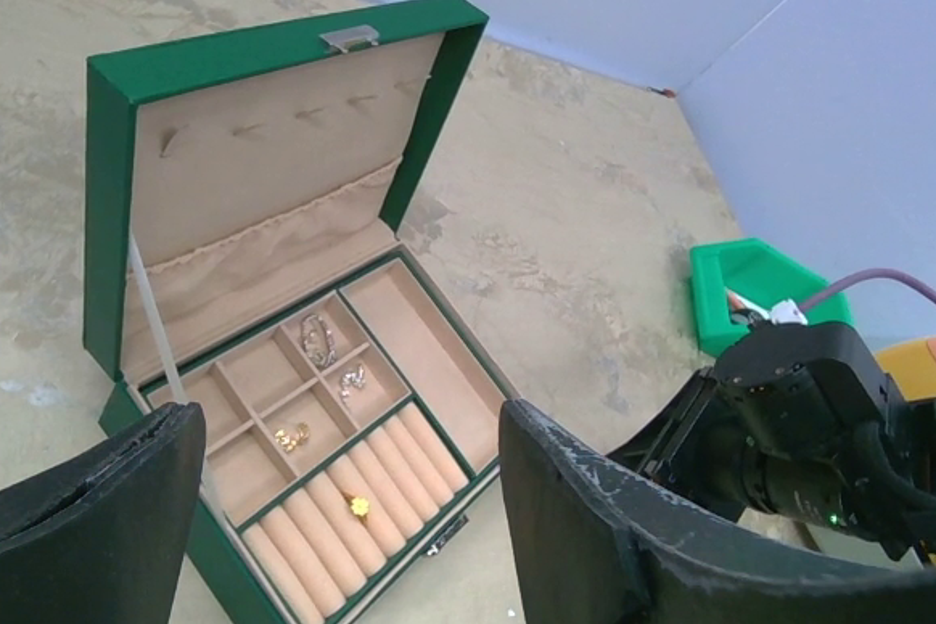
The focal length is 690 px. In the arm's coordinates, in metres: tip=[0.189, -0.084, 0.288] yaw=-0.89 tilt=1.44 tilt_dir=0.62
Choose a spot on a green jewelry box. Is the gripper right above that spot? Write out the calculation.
Green jewelry box: at (262, 127)
Going straight down, the gripper lands at: (119, 617)
Error right in the picture ≈ -0.002 m
Error up in the picture ≈ 0.192 m
Picture right, in the arm's axes = (cos(yaw), sin(yaw)) = (cos(-0.89), sin(-0.89)) = (0.629, -0.777)
Picture up, in the arm's axes = (-sin(yaw), cos(yaw)) = (0.777, 0.629)
Move = error right · picture right + error up · picture up = -0.002 · (0.629, -0.777) + 0.192 · (0.777, 0.629) = (0.148, 0.122) m
Target = tip + move = (0.189, -0.084) + (0.148, 0.122) = (0.337, 0.038) m
Length of the move = √(0.148² + 0.122²) = 0.192 m
Lined up (within 0.02 m)? 0.192 ≥ 0.02, so no
